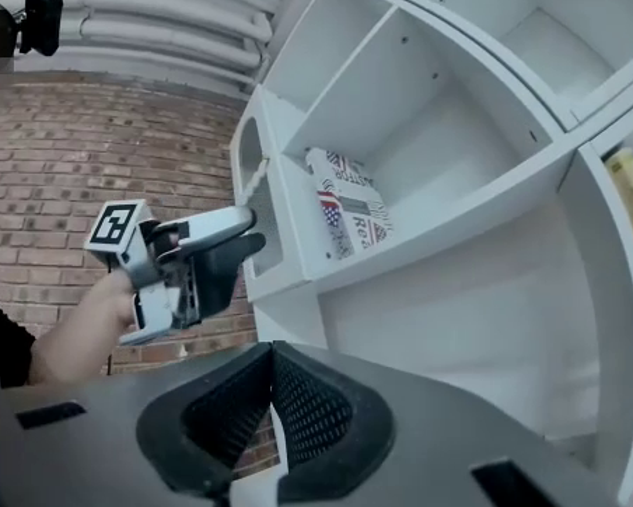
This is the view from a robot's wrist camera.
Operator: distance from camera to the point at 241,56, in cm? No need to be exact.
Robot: about 82 centimeters
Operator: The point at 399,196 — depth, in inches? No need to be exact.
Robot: about 20 inches
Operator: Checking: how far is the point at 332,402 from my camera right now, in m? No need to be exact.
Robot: about 0.07 meters
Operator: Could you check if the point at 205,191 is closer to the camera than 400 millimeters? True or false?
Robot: false
